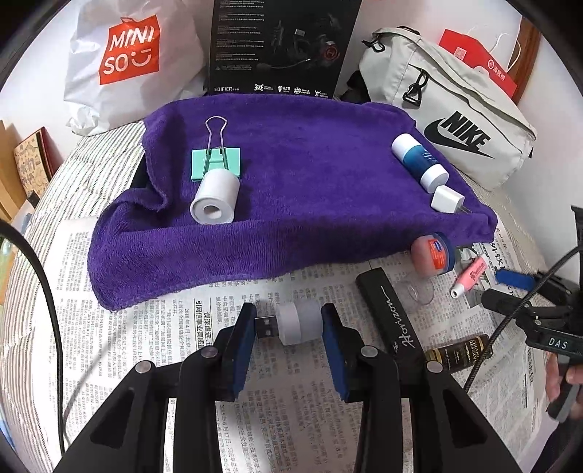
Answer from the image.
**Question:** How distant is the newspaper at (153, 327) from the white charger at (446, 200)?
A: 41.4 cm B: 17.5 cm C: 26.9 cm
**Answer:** C

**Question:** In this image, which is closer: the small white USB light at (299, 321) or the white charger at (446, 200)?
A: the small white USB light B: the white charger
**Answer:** A

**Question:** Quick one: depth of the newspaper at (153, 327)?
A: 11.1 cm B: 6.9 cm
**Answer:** A

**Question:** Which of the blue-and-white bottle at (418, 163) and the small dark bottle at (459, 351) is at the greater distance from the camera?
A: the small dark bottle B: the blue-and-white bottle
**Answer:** B

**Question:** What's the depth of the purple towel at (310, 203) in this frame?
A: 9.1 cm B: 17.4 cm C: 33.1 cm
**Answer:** B

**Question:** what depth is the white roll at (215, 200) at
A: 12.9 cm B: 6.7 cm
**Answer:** A

